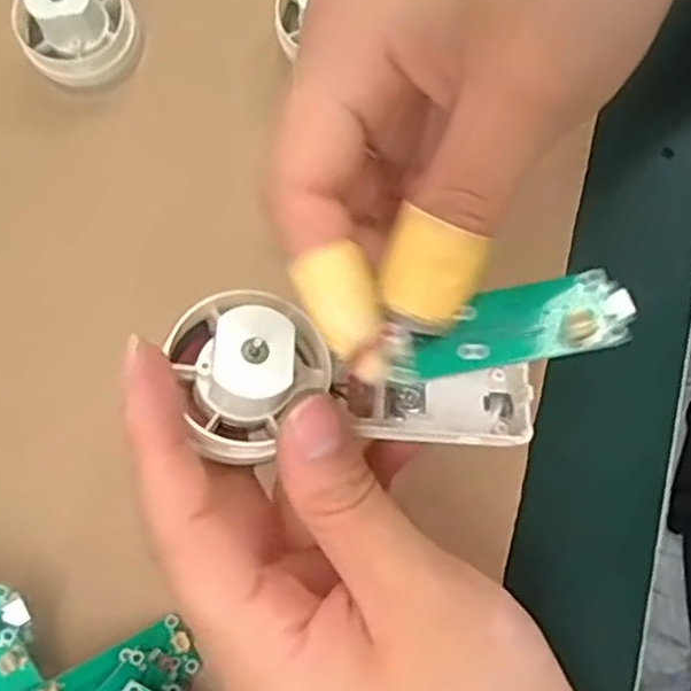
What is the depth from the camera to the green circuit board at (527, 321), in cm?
16.3
